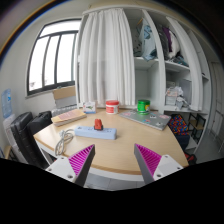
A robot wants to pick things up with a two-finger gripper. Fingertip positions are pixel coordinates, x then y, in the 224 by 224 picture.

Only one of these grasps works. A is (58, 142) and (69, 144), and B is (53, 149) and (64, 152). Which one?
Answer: A

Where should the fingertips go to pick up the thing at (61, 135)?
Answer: [[54, 146], [69, 141]]

